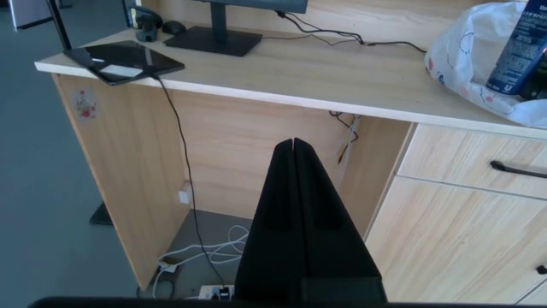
Looking at this photo, what's the depth of the spot at [152, 139]? Give it in cm. -> 101.9 centimetres
In this picture, how far from the camera is the spot at [344, 174]? Give it in cm. -> 115.9 centimetres
Which one is more distant from the lens: the spot at [450, 111] or the spot at [130, 52]? -> the spot at [130, 52]
For this image, is the camera closer to the spot at [523, 37] or not, when compared with the spot at [182, 147]? Yes or no? -> yes
Report the depth value at the spot at [426, 195]. Give it in cm. -> 62.7 centimetres
Taking depth into account, what's the distance between the spot at [426, 195] and the spot at [450, 111]? Give it in cm. -> 19.3 centimetres
